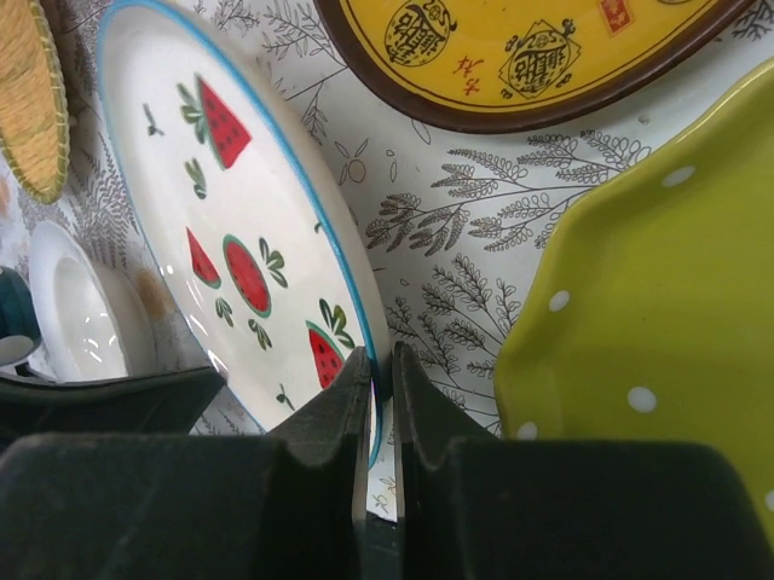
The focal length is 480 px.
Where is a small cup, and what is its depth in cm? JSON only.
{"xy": [19, 332], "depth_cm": 50.0}
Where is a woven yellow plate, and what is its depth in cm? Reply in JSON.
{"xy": [33, 102], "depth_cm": 37.7}
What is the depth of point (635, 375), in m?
0.133
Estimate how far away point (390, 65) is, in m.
0.153
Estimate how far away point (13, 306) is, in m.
0.494
